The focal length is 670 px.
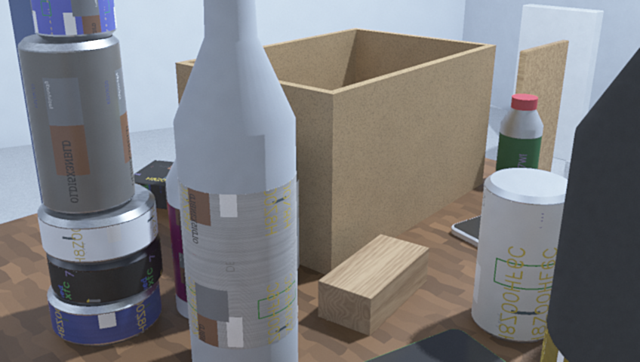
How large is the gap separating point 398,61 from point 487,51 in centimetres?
12.9

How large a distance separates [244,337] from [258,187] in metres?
0.105

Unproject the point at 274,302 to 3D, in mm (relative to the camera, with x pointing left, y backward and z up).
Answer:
(30, -433, -79)

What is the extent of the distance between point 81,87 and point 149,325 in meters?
0.196

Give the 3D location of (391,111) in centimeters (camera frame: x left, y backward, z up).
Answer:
(-6.6, -61.8, 6.4)

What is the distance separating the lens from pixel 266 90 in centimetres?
39.3

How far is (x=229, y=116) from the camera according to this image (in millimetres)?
383

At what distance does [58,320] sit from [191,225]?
0.166 m

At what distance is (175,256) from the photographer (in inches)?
20.79

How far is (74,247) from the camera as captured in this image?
470mm

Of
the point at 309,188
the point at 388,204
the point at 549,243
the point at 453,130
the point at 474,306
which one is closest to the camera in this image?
the point at 549,243

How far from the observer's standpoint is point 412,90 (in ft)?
2.094

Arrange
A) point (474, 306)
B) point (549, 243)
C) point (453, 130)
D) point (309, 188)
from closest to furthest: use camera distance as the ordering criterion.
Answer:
point (549, 243) → point (474, 306) → point (309, 188) → point (453, 130)

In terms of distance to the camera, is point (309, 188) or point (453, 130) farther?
point (453, 130)

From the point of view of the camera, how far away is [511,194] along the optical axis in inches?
18.62

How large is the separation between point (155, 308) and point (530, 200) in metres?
0.298

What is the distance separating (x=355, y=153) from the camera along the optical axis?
23.17 inches

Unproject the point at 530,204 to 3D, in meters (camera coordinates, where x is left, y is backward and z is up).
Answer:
(-0.147, -0.465, -0.016)

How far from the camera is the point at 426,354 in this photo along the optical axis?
0.484 m

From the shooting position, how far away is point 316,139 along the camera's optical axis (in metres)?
0.569

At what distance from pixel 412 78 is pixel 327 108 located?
0.401 ft

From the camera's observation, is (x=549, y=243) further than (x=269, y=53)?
No

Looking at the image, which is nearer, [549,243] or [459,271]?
[549,243]
